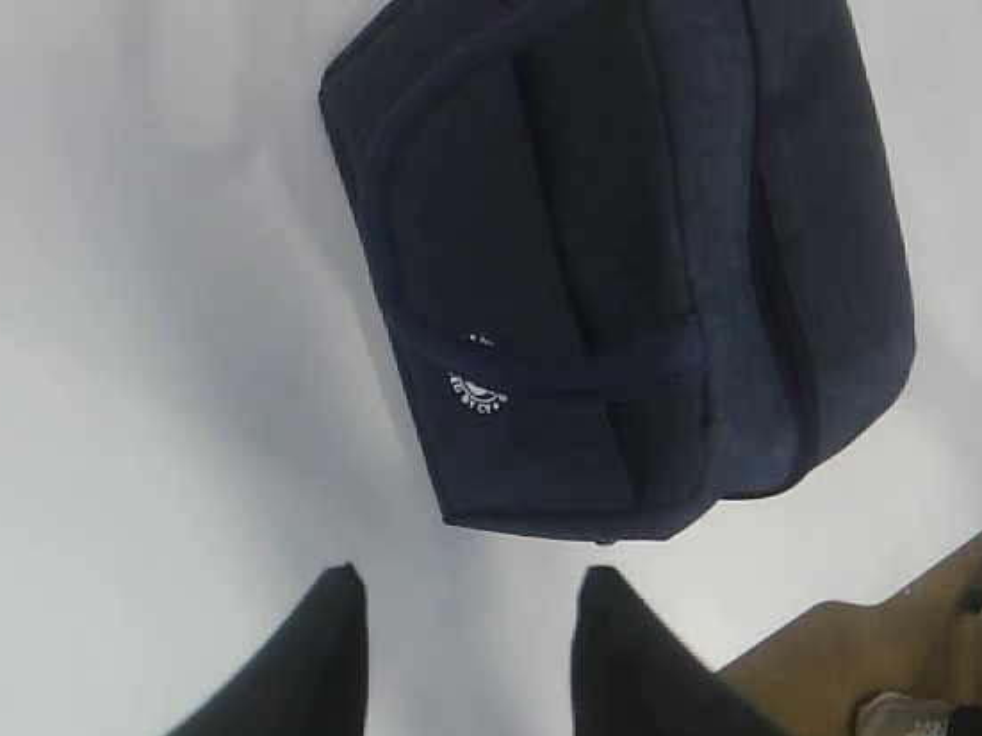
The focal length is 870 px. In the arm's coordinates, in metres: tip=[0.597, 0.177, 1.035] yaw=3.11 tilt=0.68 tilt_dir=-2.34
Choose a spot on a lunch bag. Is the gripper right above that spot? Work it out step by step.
Lunch bag: at (635, 268)
Going straight down, the gripper lands at: (139, 547)
Gap right in the image ≈ 0.126 m
Gap up in the image ≈ 0.099 m
Image right, in the arm's axes = (cos(yaw), sin(yaw)) = (cos(3.11), sin(3.11)) = (-1.000, 0.032)
Image up, in the arm's axes = (-sin(yaw), cos(yaw)) = (-0.032, -1.000)
Move = gap right · image right + gap up · image up = 0.126 · (-1.000, 0.032) + 0.099 · (-0.032, -1.000) = (-0.129, -0.095) m
Target = tip + move = (0.597, 0.177) + (-0.129, -0.095) = (0.468, 0.082) m
Length of the move = √((-0.129)² + (-0.095)²) = 0.160 m
Lined up (within 0.02 m)? 0.160 ≥ 0.02, so no
